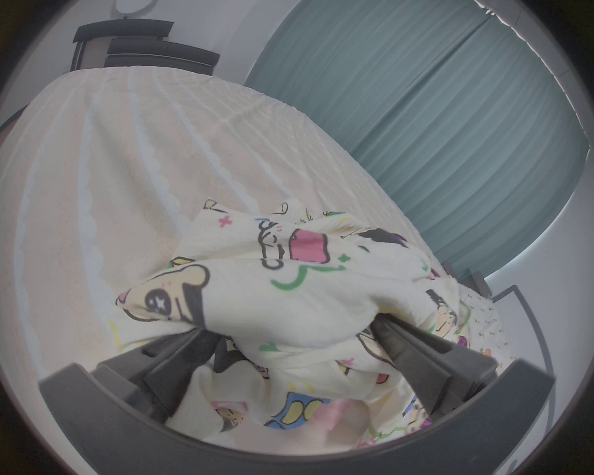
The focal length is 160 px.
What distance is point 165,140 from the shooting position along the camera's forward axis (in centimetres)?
15.1

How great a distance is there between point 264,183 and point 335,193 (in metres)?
0.19

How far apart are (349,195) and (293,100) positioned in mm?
1562

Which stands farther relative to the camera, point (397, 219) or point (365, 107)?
point (365, 107)

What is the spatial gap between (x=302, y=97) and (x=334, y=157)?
1227mm

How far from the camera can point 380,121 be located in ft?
3.38

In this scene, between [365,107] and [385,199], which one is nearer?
[385,199]

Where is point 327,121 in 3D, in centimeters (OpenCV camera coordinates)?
(28.1, -105.7, 125.0)

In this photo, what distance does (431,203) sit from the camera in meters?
1.06

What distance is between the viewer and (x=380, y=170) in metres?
1.20

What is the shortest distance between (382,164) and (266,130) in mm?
1189

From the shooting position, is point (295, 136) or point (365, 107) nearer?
point (295, 136)

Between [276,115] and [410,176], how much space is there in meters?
1.15

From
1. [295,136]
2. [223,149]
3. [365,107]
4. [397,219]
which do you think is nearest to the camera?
[223,149]

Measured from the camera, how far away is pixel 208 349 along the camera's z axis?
2.70 inches

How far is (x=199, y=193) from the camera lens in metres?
0.14

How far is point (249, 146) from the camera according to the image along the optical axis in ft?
0.83

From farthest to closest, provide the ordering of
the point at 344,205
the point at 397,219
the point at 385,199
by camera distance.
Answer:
the point at 385,199, the point at 397,219, the point at 344,205

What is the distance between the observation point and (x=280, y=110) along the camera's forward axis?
0.63m

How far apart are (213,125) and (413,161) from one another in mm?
1401

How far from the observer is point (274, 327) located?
5.5 cm

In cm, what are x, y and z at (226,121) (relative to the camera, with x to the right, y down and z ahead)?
(-14.1, -23.4, 26.4)

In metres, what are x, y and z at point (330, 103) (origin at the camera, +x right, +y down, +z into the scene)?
(0.307, -1.199, 1.162)
